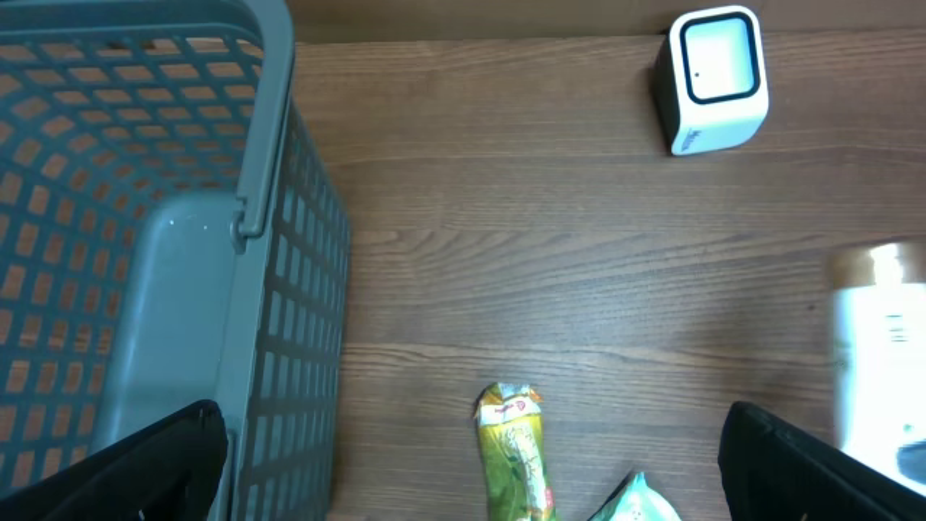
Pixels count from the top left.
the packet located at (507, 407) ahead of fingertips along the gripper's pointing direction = 25 centimeters
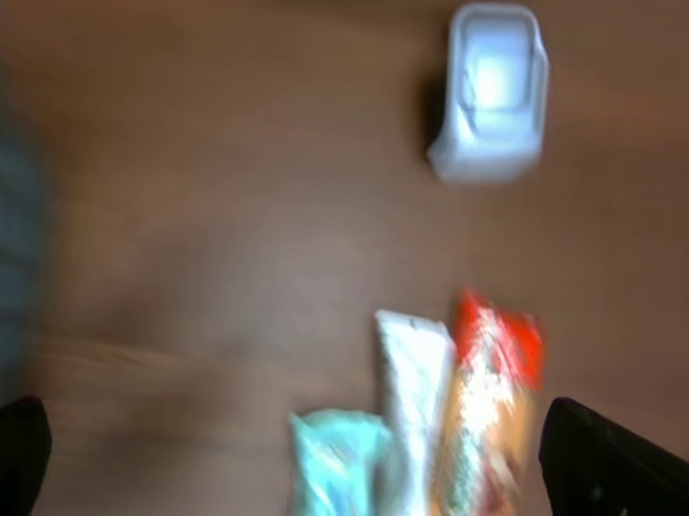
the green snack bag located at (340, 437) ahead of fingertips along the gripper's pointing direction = 22 centimeters
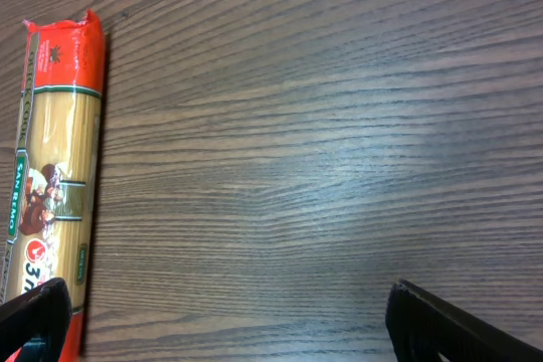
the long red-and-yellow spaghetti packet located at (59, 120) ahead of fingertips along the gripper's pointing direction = 18 centimeters
